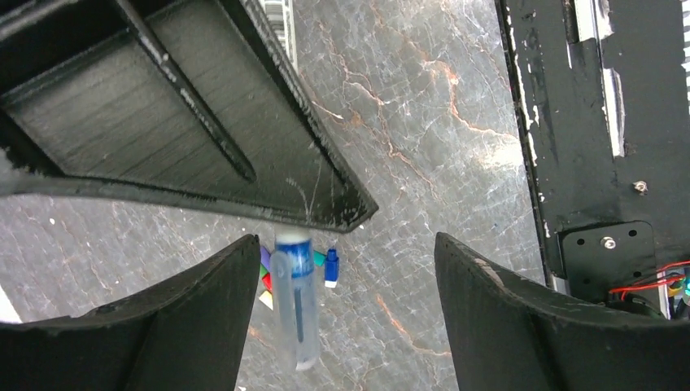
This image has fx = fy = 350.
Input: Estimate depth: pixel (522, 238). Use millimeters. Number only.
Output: 328
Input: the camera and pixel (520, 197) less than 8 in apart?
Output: no
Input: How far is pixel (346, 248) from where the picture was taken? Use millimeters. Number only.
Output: 369
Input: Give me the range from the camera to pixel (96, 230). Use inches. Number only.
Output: 17.0
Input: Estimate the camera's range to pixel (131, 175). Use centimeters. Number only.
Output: 8.3
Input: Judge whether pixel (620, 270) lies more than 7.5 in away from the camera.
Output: yes
